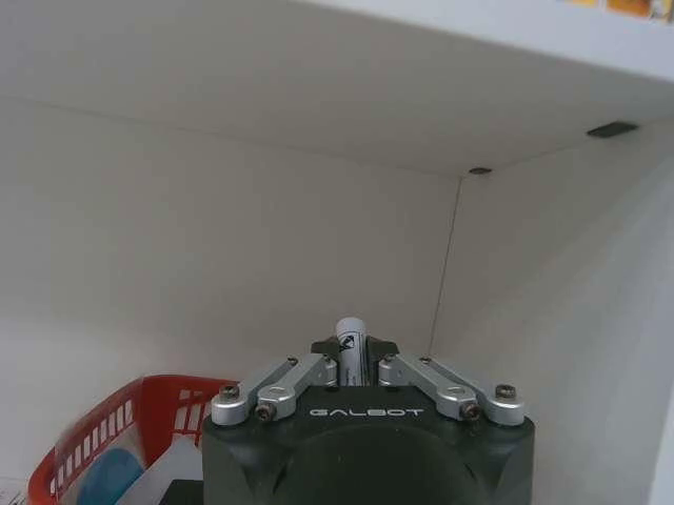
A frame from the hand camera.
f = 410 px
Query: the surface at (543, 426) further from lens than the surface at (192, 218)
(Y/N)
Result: N
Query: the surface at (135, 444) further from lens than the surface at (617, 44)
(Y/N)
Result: Y
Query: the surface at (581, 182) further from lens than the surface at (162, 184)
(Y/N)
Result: N
